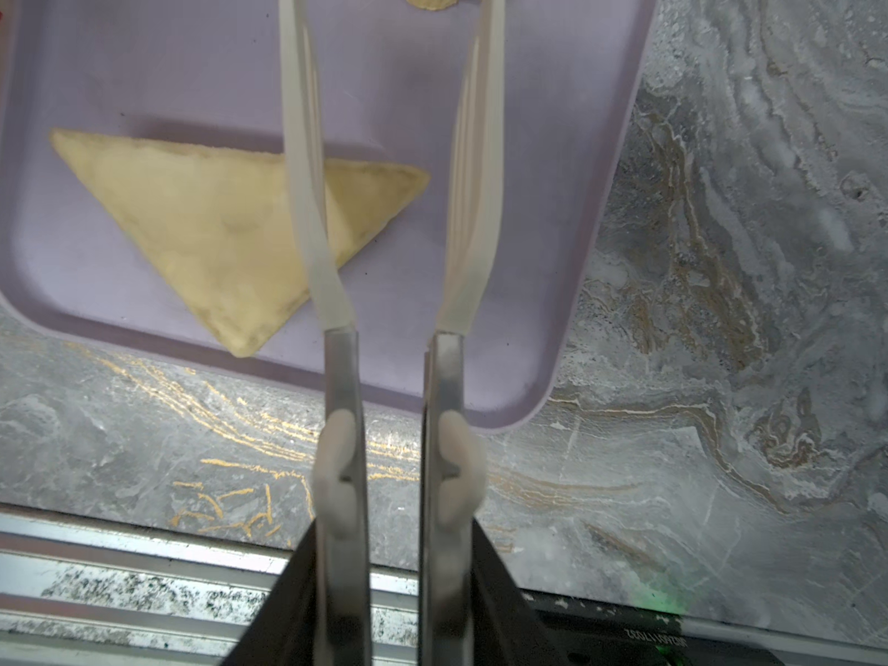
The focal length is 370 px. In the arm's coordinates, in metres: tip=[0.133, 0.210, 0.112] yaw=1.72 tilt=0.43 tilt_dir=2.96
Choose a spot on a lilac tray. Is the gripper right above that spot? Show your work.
Lilac tray: at (171, 70)
Where the gripper would land: (418, 541)
Error right in the picture ≈ -0.096 m
Error up in the picture ≈ 0.154 m
Picture right, in the arm's axes = (cos(yaw), sin(yaw)) = (cos(1.72), sin(1.72)) = (-0.149, 0.989)
Picture up, in the arm's axes = (-sin(yaw), cos(yaw)) = (-0.989, -0.149)
Move = error right × picture right + error up × picture up = -0.096 × (-0.149, 0.989) + 0.154 × (-0.989, -0.149) = (-0.138, -0.118) m
Target = tip + move = (0.133, 0.210) + (-0.138, -0.118) = (-0.005, 0.092) m
Length of the move = √((-0.138)² + (-0.118)²) = 0.182 m
Lined up (within 0.02 m)? 0.182 ≥ 0.02, so no
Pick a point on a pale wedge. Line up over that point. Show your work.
Pale wedge: at (227, 231)
Where the gripper would land: (418, 541)
Error right in the picture ≈ -0.060 m
Error up in the picture ≈ 0.080 m
Picture right, in the arm's axes = (cos(yaw), sin(yaw)) = (cos(1.72), sin(1.72)) = (-0.149, 0.989)
Picture up, in the arm's axes = (-sin(yaw), cos(yaw)) = (-0.989, -0.149)
Move = error right × picture right + error up × picture up = -0.060 × (-0.149, 0.989) + 0.080 × (-0.989, -0.149) = (-0.070, -0.071) m
Target = tip + move = (0.133, 0.210) + (-0.070, -0.071) = (0.063, 0.139) m
Length of the move = √((-0.070)² + (-0.071)²) = 0.100 m
Lined up before the move (within 0.02 m)? 0.100 ≥ 0.02, so no
